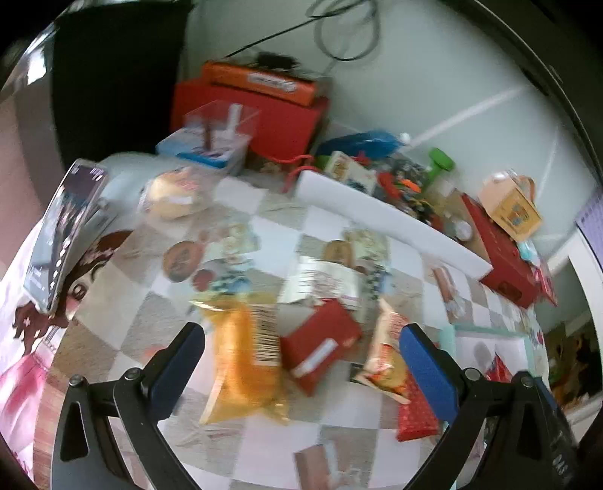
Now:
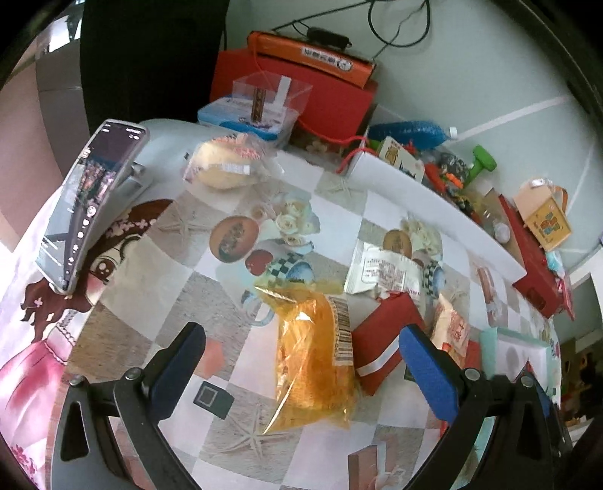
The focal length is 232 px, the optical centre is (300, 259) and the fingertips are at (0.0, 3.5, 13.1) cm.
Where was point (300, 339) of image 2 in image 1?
[224, 342]
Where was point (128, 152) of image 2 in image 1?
[93, 191]
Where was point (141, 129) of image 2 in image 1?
[102, 170]
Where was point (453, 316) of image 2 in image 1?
[394, 318]
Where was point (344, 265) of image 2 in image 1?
[281, 277]
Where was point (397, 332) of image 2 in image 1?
[326, 336]
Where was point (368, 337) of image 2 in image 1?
[295, 341]
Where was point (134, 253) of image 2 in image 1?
[102, 277]
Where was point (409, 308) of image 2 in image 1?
[339, 313]
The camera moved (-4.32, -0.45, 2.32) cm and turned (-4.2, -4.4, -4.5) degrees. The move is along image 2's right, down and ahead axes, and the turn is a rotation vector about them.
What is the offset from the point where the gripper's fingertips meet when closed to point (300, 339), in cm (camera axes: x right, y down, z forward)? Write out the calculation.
Match in image 1: (224, 342)
Lens distortion: too large to triangulate
Depth ~ 12.6 cm
Right of the camera ~ 0.0 cm
Down from the camera ~ 4.5 cm
Offset = (right, down, depth) - fingertips = (0.0, 4.5, 12.6) - (0.0, 3.5, 13.1) = (0.0, 1.0, -0.5) cm
Would closing now pinch that exact spot? yes
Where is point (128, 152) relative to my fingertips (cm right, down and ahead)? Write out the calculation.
Match in image 1: (93, 191)
Lens distortion: too large to triangulate
Depth ~ 14.4 cm
Right of the camera ~ -14.9 cm
Down from the camera ~ -9.2 cm
Offset = (right, down, depth) - fingertips = (-14.9, -9.2, 14.4) - (0.0, 3.5, 13.1) = (-14.9, -12.7, 1.3) cm
Would closing now pinch that exact spot? no
